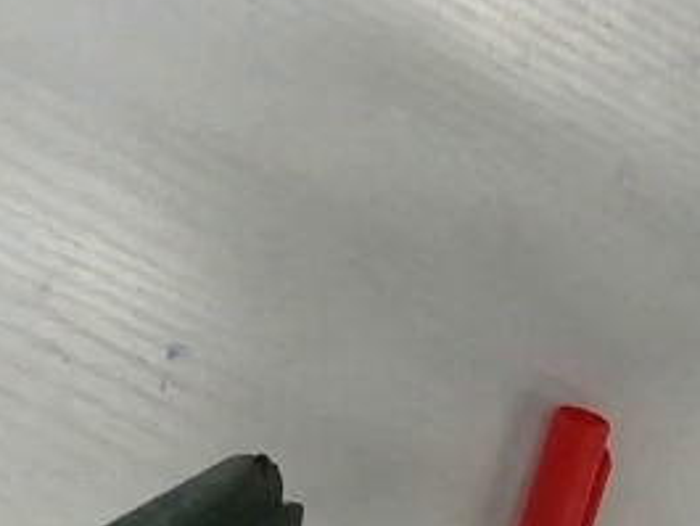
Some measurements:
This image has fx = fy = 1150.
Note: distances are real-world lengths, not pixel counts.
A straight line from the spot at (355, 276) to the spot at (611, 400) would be 5.3 centimeters long.
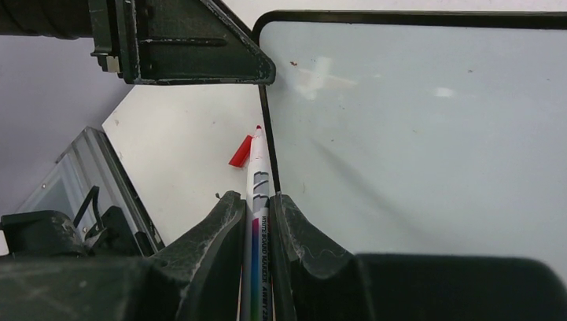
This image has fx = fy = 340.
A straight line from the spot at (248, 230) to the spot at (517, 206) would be 13.7 centimeters long.
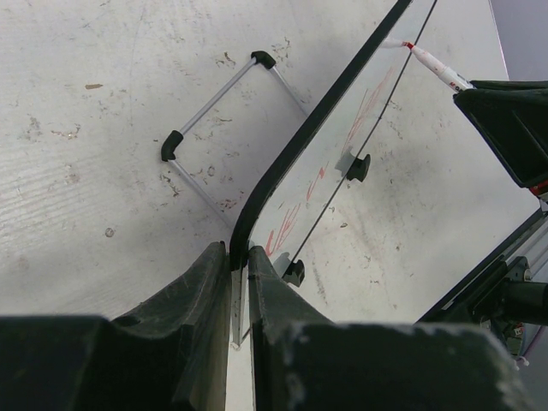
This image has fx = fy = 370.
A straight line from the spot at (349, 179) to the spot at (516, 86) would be 17.6 centimeters long.
